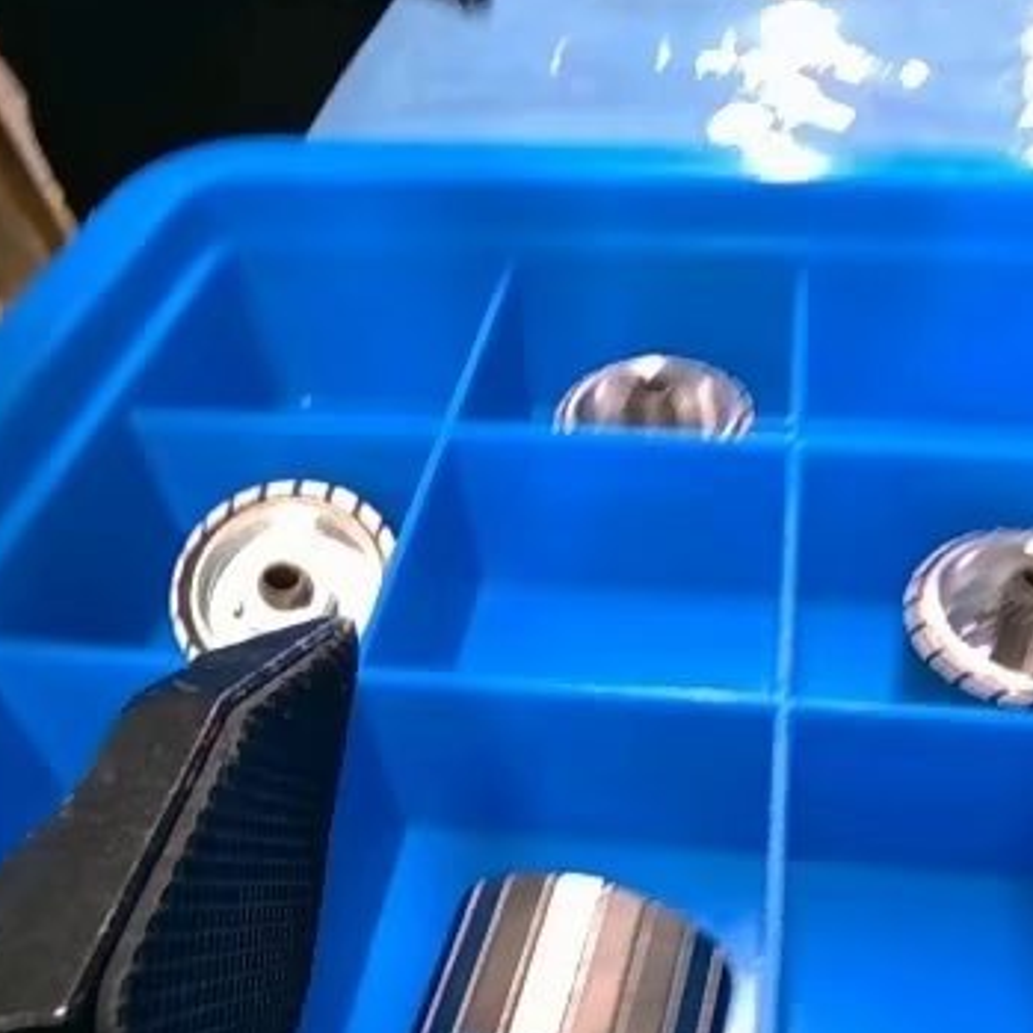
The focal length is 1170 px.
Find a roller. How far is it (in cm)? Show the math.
Pixel: (569, 996)
Edge pixels: (437, 970), (728, 1007)
Size in the image = √((728 - 437)² + (1007 - 970)²) = 293 px
Physical size ≈ 3.3 cm
Distance = focal length × physical size / size in the image = 1170 × 3.3 / 293 = 13.2 cm
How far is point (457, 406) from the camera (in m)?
0.18
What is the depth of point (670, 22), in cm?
39.6
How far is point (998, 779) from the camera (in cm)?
14.1
